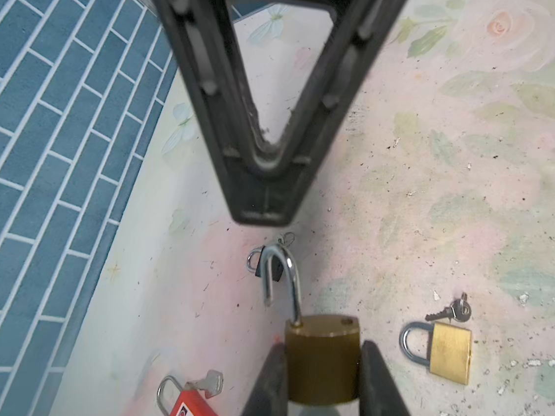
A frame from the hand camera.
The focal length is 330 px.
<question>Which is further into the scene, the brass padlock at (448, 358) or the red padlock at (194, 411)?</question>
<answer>the red padlock</answer>
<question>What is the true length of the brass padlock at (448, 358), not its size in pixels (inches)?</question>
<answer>roughly 2.1 inches</answer>
